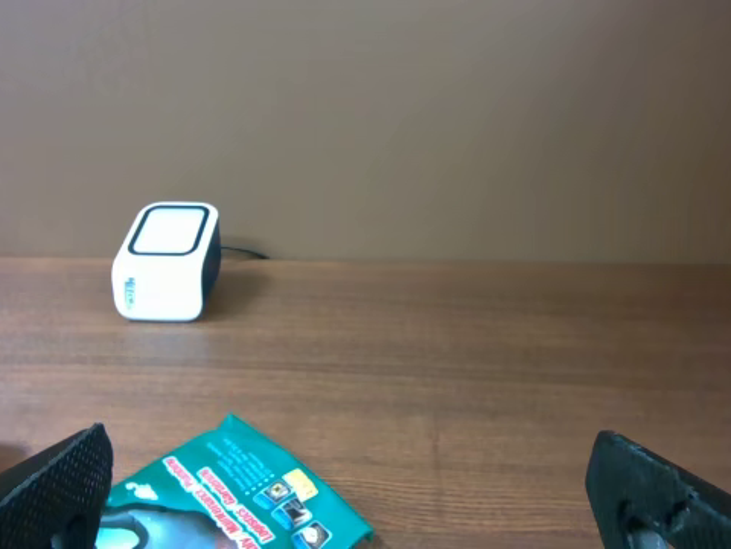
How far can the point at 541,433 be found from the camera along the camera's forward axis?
36.4 cm

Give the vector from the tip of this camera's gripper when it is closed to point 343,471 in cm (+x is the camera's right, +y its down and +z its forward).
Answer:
(-1.2, 9.6, 23.2)

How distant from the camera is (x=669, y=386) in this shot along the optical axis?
1.380ft

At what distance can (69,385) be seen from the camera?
40.0cm

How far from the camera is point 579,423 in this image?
376 millimetres

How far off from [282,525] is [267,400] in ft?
0.440

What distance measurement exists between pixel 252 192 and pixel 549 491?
45.1 cm

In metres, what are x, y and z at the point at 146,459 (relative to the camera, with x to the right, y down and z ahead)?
(-0.149, 0.126, 0.330)

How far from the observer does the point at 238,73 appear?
1.785ft

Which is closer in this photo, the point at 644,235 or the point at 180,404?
the point at 180,404

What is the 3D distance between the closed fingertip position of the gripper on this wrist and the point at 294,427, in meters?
0.284

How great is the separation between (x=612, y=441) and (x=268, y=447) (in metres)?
0.265

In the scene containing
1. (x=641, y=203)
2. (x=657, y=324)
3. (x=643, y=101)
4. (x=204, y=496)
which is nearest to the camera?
(x=204, y=496)

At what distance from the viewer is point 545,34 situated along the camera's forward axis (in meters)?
0.535

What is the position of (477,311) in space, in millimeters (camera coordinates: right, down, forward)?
(117, 39, 524)

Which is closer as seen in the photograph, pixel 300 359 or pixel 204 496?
pixel 204 496

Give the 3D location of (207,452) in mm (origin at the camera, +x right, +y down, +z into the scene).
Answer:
(-101, 113, 312)

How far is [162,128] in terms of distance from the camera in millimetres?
567

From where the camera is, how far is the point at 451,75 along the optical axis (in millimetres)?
550

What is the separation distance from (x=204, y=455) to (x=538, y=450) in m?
0.226

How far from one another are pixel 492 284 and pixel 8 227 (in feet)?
2.005

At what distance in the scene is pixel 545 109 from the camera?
1.864 feet

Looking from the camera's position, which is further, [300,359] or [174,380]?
[300,359]

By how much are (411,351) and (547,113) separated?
0.324 metres

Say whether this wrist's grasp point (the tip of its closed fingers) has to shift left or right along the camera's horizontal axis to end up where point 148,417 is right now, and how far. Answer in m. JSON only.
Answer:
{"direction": "left", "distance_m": 0.161}

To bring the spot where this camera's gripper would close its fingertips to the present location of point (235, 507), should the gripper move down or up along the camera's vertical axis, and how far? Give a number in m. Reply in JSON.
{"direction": "down", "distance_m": 0.095}

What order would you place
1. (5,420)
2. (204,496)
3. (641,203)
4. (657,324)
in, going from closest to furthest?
(204,496) < (5,420) < (657,324) < (641,203)
